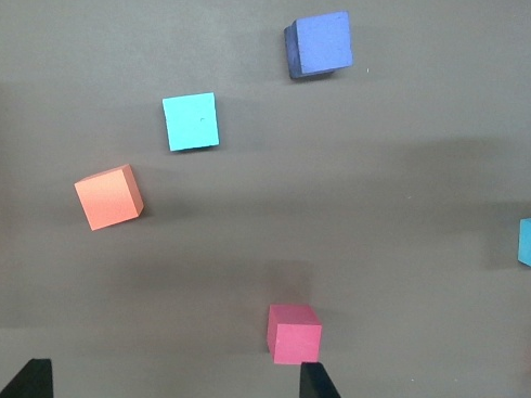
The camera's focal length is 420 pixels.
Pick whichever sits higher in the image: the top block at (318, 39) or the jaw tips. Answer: The top block at (318, 39) is higher in the image.
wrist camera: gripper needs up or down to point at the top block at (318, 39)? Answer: Shift up, then it points at the top block at (318, 39).
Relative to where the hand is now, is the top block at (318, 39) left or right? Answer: The top block at (318, 39)? right.
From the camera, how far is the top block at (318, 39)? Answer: That's 0.461 meters.
